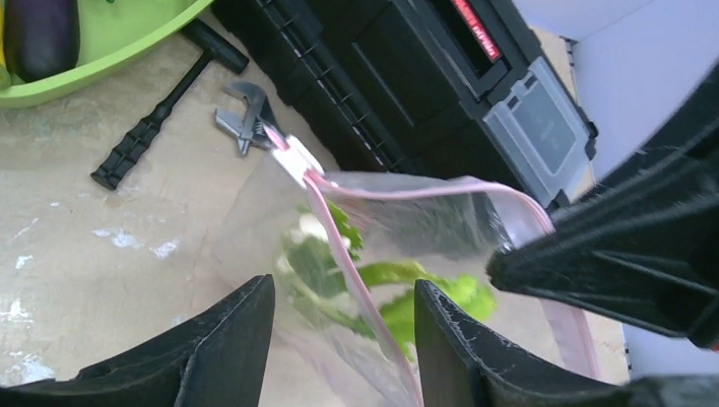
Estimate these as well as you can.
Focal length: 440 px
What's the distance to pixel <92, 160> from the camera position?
39.9 centimeters
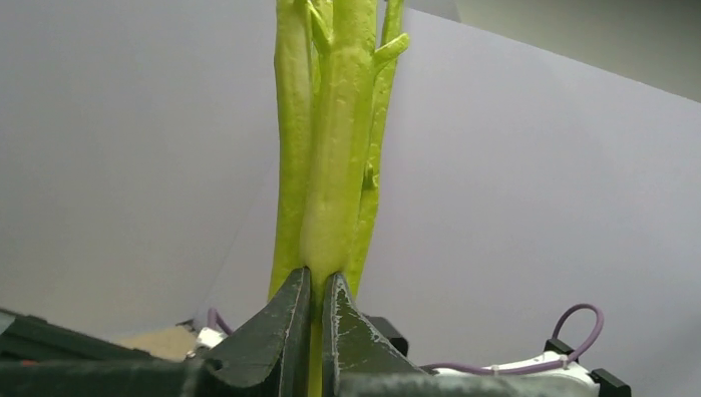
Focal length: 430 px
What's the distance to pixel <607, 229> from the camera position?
80.4 centimeters
